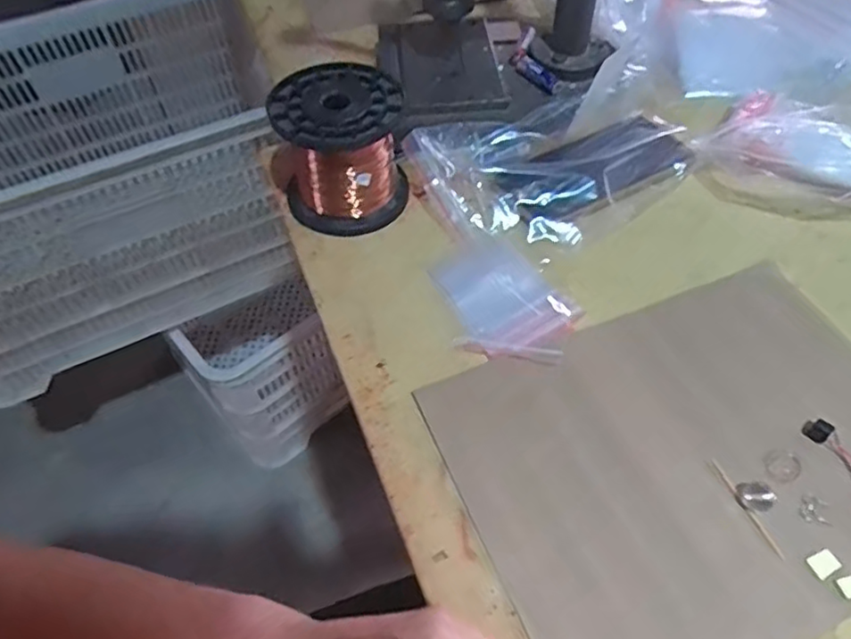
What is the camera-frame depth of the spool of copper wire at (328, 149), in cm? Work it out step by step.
Opposite edges: (337, 62), (337, 236)
True size parallel to the image plane ≈ 13.4 cm
Size in the image = 236 - 62 = 174 px
Focal length ≈ 630 px
Distance from the camera = focal length · true size / size in the image = 630 · 13.4 / 174 = 48.5 cm
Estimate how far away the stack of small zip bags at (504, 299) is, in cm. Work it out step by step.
Opposite edges: (443, 258), (554, 361)
True size parallel to the image plane ≈ 10.5 cm
Size in the image = √((554 - 443)² + (361 - 258)²) = 151 px
Distance from the camera = focal length · true size / size in the image = 630 · 10.5 / 151 = 43.8 cm
